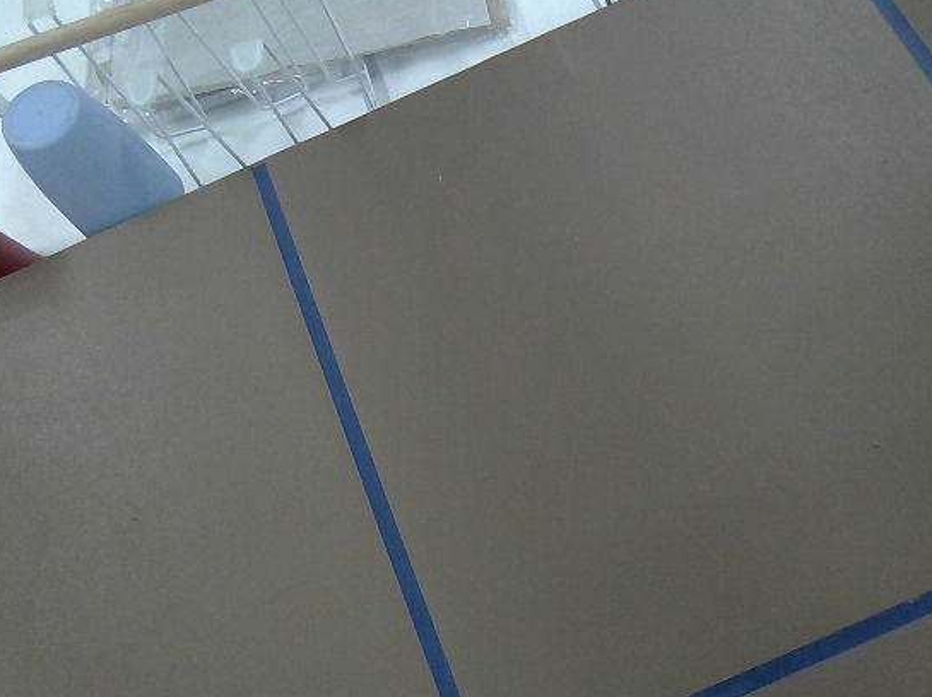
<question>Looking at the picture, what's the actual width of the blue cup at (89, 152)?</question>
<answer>About 6.7 cm, judging by the image.</answer>
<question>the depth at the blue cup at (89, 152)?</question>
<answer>49.4 cm.</answer>
